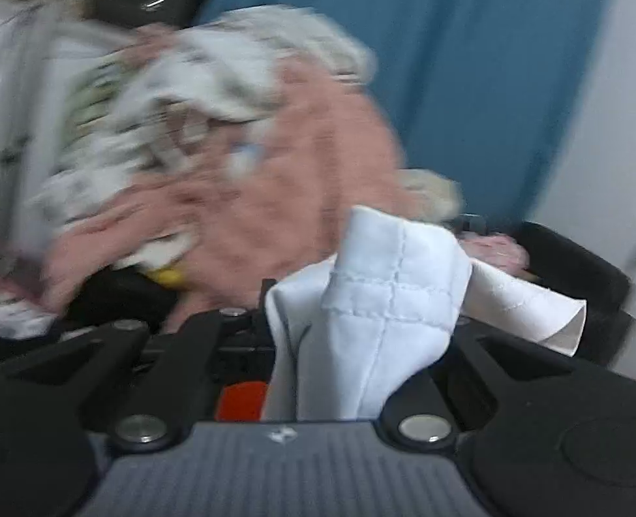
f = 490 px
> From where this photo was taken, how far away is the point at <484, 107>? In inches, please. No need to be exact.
66 in
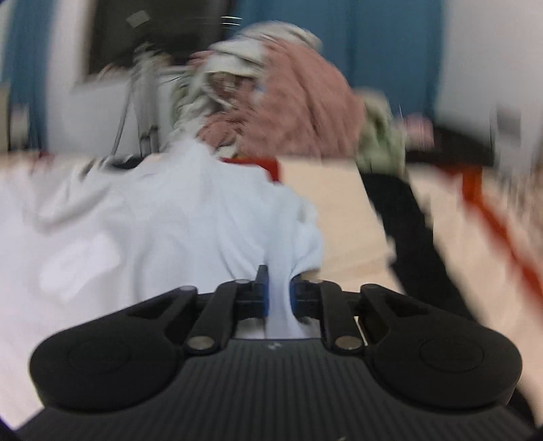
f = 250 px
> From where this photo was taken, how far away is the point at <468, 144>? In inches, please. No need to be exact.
45 in
